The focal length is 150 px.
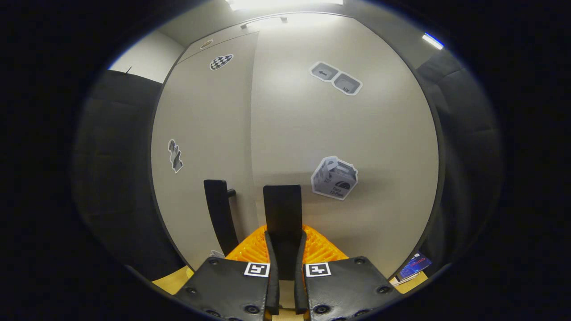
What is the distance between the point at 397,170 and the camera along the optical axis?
0.121 metres

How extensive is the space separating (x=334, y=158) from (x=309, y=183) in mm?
37

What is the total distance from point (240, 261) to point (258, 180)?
3.67 inches

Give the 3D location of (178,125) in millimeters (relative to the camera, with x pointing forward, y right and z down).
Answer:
(179, -176, -71)

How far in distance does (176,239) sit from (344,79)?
0.411 meters

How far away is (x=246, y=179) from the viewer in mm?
160

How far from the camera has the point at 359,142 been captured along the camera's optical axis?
12.8cm

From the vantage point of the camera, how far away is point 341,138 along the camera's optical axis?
13.1cm

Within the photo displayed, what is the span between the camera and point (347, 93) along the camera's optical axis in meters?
0.127

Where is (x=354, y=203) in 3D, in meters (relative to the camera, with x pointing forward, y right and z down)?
(0.130, 0.069, 0.045)

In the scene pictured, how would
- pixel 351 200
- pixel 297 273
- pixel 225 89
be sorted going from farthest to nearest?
pixel 225 89
pixel 351 200
pixel 297 273

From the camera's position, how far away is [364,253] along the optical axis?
0.420 ft

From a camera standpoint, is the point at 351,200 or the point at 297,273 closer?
the point at 297,273

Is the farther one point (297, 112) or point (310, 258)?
point (297, 112)

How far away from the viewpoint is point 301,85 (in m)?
0.135

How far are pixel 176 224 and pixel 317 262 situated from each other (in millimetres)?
259

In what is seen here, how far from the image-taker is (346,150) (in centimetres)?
13.1

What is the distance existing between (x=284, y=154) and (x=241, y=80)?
13.6cm

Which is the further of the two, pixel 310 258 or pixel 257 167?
pixel 257 167

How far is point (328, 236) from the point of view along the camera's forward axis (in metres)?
0.136

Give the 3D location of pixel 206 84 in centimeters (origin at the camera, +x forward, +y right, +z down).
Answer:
(16.6, -12.5, -14.0)

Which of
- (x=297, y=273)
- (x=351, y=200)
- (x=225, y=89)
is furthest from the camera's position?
(x=225, y=89)

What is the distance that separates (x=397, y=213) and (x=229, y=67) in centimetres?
32.0
